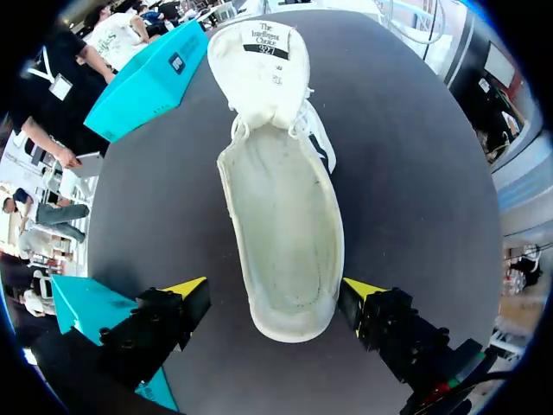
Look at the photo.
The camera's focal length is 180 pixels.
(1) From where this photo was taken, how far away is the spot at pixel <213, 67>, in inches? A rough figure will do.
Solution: 4 in.
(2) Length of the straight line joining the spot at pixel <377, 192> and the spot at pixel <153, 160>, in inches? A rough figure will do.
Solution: 15 in.
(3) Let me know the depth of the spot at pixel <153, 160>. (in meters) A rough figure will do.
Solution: 0.29 m.
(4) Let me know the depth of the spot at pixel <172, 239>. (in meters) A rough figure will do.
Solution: 0.24 m.
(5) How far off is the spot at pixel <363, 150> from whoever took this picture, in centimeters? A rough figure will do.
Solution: 21 cm.
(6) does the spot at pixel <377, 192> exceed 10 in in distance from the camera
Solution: No.
